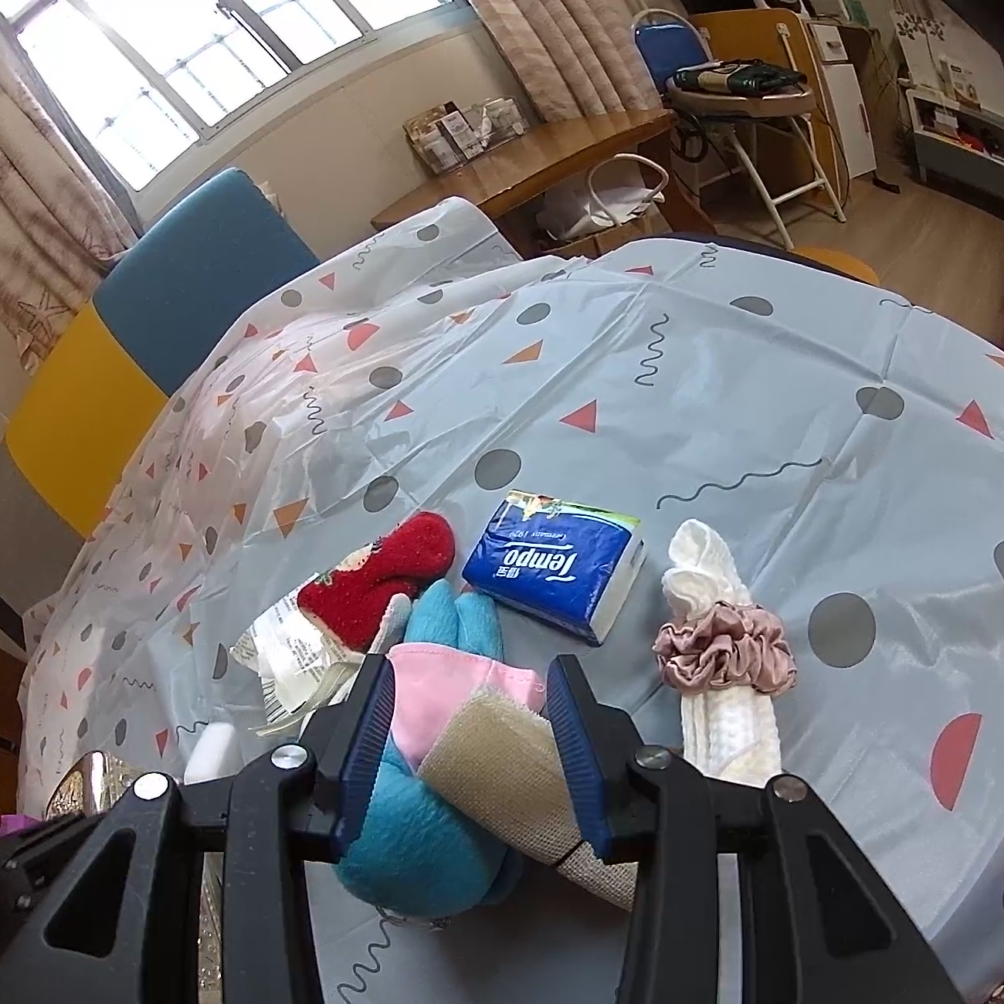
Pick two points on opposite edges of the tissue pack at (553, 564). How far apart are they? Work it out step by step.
Physical size ≈ 5.6 cm
Edge pixels: (530, 615), (581, 504)
Apparent size = √((581 − 530)² + (615 − 504)²) = 122 px
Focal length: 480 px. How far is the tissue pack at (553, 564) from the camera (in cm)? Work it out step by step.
Depth = focal length × physical size / apparent size = 480 × 5.6 / 122 = 22.0 cm
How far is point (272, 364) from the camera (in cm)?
48.4
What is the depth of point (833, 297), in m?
0.23
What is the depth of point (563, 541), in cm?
21.1
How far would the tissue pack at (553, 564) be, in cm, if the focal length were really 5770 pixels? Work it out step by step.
Depth = focal length × physical size / apparent size = 5770 × 5.6 / 122 = 264.9 cm
